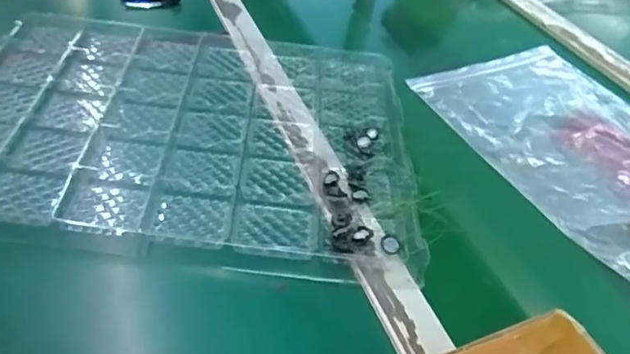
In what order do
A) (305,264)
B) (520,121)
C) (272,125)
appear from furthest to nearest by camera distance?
1. (520,121)
2. (272,125)
3. (305,264)

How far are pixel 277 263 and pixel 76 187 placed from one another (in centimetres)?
18.8

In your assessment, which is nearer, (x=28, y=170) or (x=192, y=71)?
(x=28, y=170)

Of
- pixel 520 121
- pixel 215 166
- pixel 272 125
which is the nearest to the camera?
pixel 215 166

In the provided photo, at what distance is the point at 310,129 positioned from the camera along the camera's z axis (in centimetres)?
53.8

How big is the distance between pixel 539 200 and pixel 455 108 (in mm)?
142

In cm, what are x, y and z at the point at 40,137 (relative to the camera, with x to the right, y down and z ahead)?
(-26.4, -3.7, 47.0)

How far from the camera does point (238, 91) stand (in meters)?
0.571

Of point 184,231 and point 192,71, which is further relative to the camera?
point 192,71

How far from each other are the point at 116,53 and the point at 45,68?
0.081 metres

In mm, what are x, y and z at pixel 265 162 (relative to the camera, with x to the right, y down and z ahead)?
(-48, -14, 496)

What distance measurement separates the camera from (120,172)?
0.456m

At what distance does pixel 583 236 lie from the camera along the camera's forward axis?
49.9cm

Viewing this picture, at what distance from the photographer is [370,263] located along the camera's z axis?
1.397 ft

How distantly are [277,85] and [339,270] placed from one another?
0.257m

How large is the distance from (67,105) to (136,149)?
104 mm

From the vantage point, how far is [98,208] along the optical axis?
420 millimetres

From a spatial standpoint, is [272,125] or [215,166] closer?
[215,166]

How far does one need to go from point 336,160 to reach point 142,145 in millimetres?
188

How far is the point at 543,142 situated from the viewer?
596mm

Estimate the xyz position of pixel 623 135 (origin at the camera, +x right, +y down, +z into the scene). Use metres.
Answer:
(0.328, -0.046, 0.607)

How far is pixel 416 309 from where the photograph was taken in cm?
41.1

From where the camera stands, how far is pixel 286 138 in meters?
0.531
